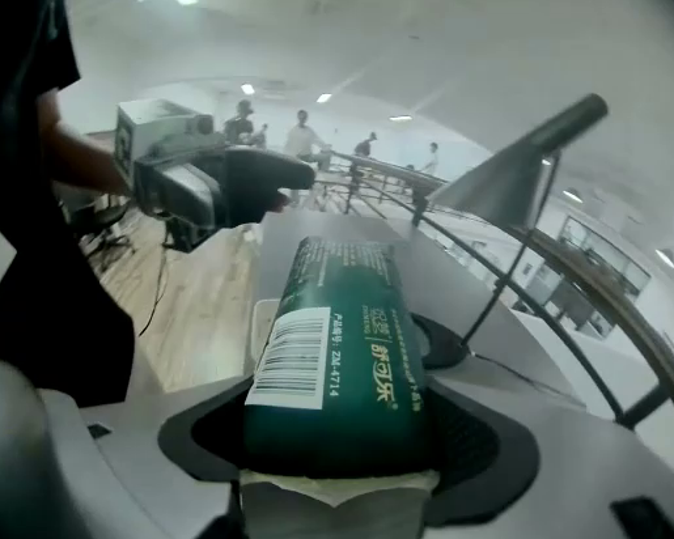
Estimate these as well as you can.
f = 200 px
What's the spatial distance between the surface at (342, 390) and the surface at (427, 221)? Answer in a sentence.

The actual distance between the surface at (342, 390) and the surface at (427, 221) is close to 1306mm.

Which would the camera see as farther away: the surface at (238, 364) or the surface at (503, 374)? Answer in a sentence.

Of the surface at (238, 364) and the surface at (503, 374), the more distant from the viewpoint is the surface at (238, 364).

The surface at (238, 364) and the surface at (212, 302): distance? Answer in a sentence.

The straight-line distance between the surface at (238, 364) and the surface at (212, 302) is 621mm.

Tell me how far into the scene the surface at (427, 221) sits, measured from the camera. Answer in a sentence.

The z-distance from the camera to the surface at (427, 221) is 1192mm.

